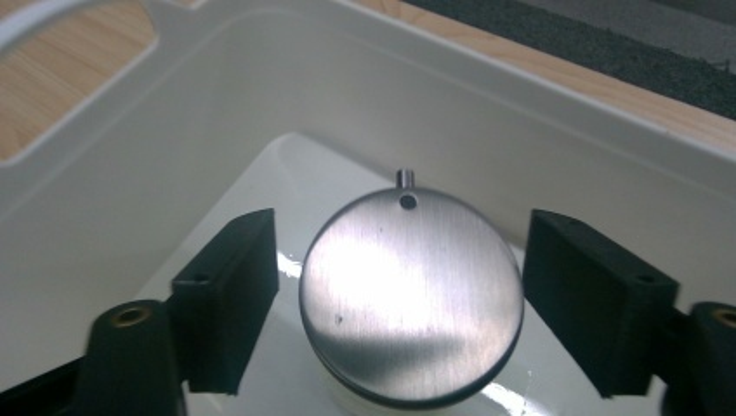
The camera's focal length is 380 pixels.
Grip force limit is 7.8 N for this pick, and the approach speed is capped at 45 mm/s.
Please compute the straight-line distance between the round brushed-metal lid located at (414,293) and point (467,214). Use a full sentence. A string stretched from the round brushed-metal lid located at (414,293) to point (467,214) would measure 2.4 cm.
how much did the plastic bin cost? Can't tell from the photo
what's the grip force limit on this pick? 7.8 N
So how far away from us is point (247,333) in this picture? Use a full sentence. The camera sees point (247,333) at a depth of 7.9 cm.
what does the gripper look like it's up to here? Lining up to grasp a round metal-topped object
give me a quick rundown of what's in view A round object with a shiny brushed-metal top sits inside a pale plastic bin. Two dark gripper fingers are open on either side of it. Outside the bin there's a light wood-look surface and a dark grey strip at the upper right.
